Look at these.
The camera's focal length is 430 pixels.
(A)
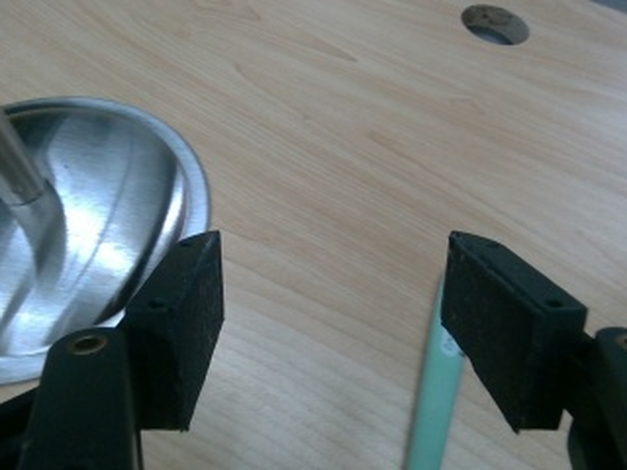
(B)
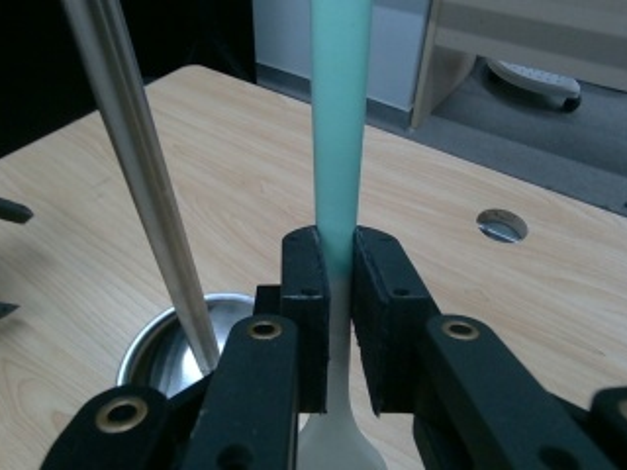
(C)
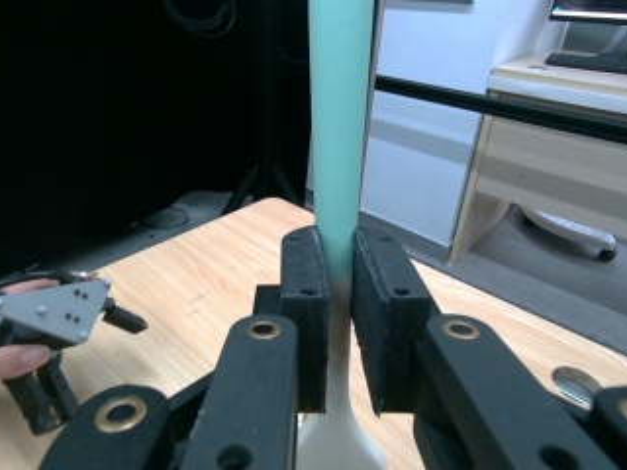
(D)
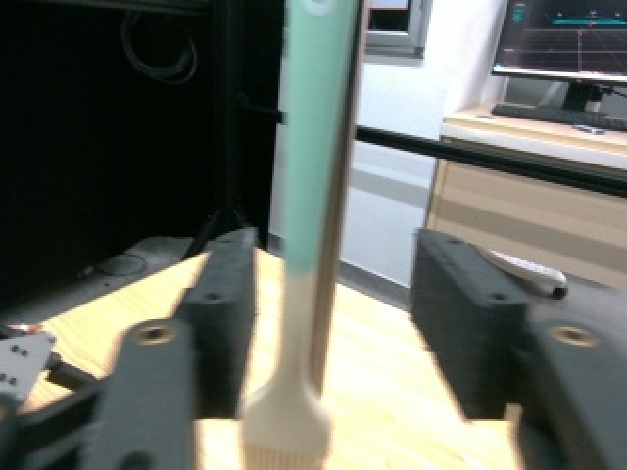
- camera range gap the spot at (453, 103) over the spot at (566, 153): 0.260 m
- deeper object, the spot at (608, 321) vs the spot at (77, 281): the spot at (608, 321)
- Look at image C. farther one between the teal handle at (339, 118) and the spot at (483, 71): the spot at (483, 71)
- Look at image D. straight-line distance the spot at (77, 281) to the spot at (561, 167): 1.522 m
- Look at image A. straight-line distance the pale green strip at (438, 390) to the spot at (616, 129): 0.209 m
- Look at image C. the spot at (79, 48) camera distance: 1.212 m
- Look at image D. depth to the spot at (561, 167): 1.023 m
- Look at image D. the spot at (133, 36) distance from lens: 1.389 m
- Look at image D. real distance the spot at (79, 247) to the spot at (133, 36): 0.741 m
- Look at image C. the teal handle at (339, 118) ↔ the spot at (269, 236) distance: 0.614 m
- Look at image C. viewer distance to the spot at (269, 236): 0.690 m
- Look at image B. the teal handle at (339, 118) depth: 0.082 m
